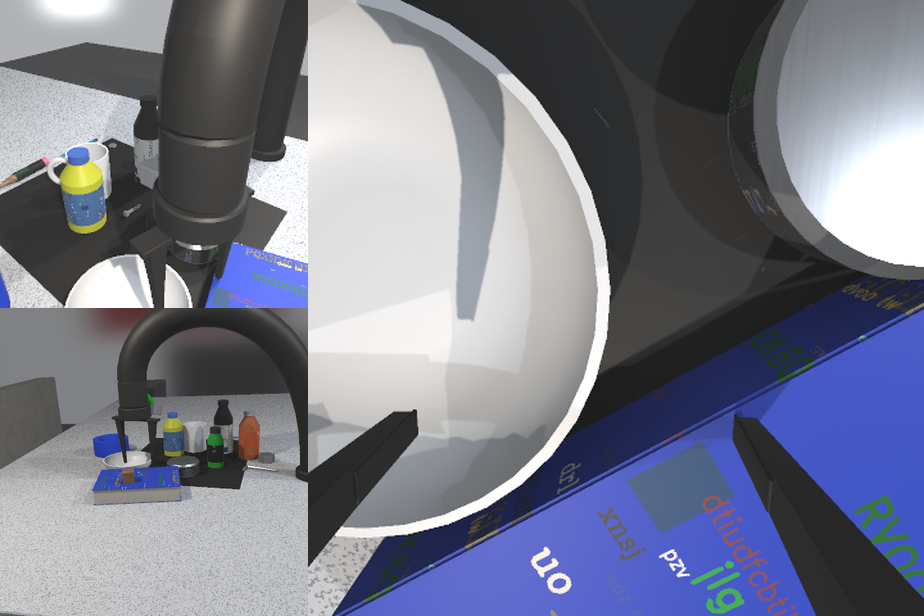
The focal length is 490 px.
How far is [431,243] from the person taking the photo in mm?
149

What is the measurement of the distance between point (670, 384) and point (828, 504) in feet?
0.26

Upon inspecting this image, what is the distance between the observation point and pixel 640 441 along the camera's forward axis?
13.8cm

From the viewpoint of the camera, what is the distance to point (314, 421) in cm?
15.2

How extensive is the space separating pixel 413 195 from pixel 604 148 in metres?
0.06

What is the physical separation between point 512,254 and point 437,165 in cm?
3.4

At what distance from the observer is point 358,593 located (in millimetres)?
147

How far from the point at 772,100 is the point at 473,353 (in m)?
0.11

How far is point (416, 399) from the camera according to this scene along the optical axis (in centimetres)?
15.8

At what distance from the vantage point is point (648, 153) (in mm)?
148

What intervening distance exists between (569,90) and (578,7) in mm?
22

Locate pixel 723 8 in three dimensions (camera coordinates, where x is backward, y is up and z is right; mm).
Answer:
(-139, 84, 30)

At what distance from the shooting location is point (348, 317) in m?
0.15

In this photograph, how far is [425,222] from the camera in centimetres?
14.8

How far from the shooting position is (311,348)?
0.513 ft

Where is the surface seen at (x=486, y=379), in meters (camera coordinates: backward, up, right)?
(-0.155, -0.022, -0.041)

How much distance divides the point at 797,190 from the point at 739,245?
39 millimetres

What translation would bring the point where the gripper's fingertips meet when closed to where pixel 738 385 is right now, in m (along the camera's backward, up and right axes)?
(-0.009, 0.009, 0.044)

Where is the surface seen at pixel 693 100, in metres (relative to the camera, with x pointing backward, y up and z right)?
(-0.145, 0.061, 0.023)
